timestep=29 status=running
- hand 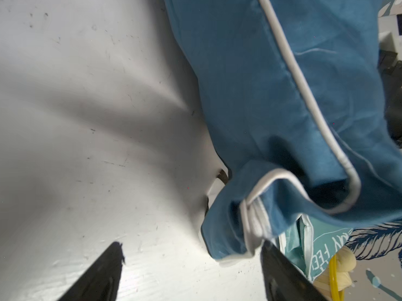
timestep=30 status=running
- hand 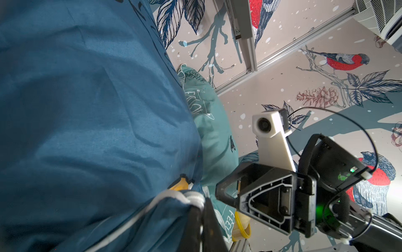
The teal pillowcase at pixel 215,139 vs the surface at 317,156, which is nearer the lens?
the surface at 317,156

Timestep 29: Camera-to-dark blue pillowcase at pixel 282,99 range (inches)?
3.4 in

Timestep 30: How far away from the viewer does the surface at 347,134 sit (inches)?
24.6 in

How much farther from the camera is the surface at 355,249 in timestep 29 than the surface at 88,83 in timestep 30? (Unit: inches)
20.9 in

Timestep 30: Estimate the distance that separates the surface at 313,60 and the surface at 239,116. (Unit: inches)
18.7 in

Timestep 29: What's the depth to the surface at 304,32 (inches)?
3.4 in

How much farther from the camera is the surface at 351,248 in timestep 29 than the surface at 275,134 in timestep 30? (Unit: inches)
18.9 in

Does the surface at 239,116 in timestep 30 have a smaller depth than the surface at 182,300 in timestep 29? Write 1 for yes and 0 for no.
0

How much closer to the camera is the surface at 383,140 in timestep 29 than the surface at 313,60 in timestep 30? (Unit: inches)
26.6 in

